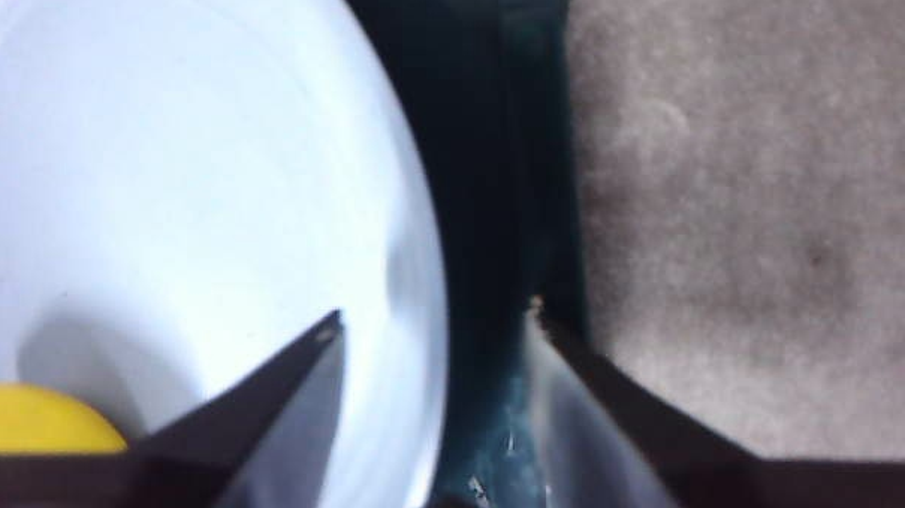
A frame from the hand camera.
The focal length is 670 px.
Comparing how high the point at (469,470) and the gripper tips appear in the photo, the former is lower.
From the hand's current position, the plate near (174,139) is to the left.
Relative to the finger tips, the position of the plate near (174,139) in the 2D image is higher.
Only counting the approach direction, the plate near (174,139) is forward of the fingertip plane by 6 cm.
